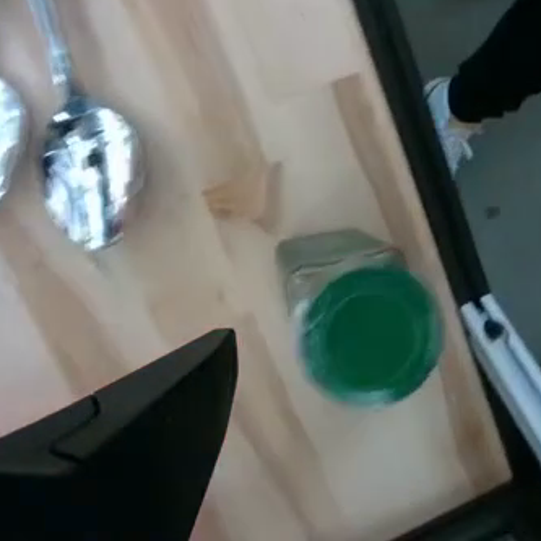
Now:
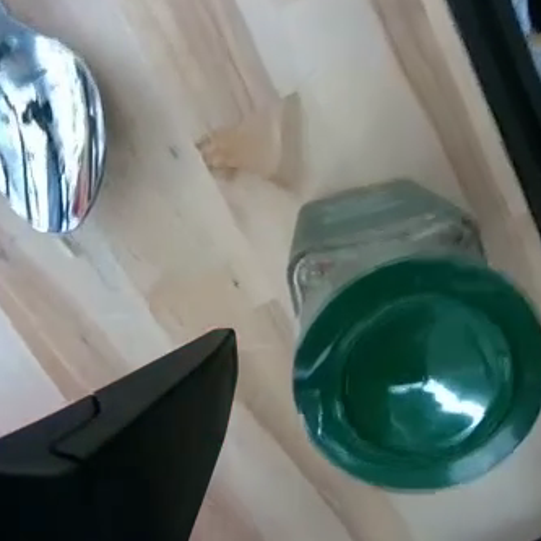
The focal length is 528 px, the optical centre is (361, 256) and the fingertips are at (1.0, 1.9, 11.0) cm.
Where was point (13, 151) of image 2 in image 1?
[71, 186]
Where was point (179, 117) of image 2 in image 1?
[191, 173]
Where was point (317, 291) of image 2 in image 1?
[302, 291]
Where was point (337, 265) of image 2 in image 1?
[316, 275]
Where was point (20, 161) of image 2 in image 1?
[76, 194]
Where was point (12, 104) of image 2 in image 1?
[73, 152]
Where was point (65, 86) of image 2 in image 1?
[117, 143]
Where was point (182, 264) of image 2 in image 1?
[181, 280]
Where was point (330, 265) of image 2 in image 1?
[311, 275]
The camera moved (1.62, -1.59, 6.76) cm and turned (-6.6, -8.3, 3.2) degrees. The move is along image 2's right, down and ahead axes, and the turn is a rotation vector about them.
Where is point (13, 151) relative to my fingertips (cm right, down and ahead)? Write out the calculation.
In image 1: (71, 186)
Lens distortion: small
With the camera's turn undone = (71, 186) rotated by (6.6, 8.3, -3.2) degrees = (154, 143)
Parallax in x = 154 − 13 = 141 px
Pixels from centre = 154 − 361 = -207 px
Depth = (focal length × move right − pixels from centre × move ahead) ÷ parallax = (528 × 1.62 − (-207) × 6.76) ÷ 141 = (855.36 − (-1399.32)) ÷ 141 = 2254.68 ÷ 141 = 16.0 cm
Right of the camera ≈ -10.7 cm
Down from the camera ≈ -3.2 cm
Offset = (right, down, depth) − fingertips = (-10.7, -3.2, 16.0) − (1.0, 1.9, 11.0) = (-11.7, -5.1, 5.0) cm
Between the fingers? no
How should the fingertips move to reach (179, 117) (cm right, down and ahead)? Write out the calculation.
In image 1: (191, 173)
Lens distortion: small
With the camera's turn undone = (191, 173) rotated by (6.6, 8.3, -3.2) degrees = (263, 121)
Parallax in x = 263 − 179 = 84 px
Pixels from centre = 263 − 361 = -98 px
Depth = (focal length × move right − pixels from centre × move ahead) ÷ parallax = (528 × 1.62 − (-98) × 6.76) ÷ 84 = (855.36 − (-662.48)) ÷ 84 = 1517.84 ÷ 84 = 18.1 cm
Right of the camera = (x − centre x) × depth ÷ focal length = (179 − 361) × 18.1 ÷ 528 = -6.2 cm
Down from the camera = (y − centre y) × depth ÷ focal length = (117 − 256) × 18.1 ÷ 528 = -4.8 cm
Offset = (right, down, depth) − fingertips = (-6.2, -4.8, 18.1) − (1.0, 1.9, 11.0) = (-7.2, -6.7, 7.1) cm
Between the fingers? no
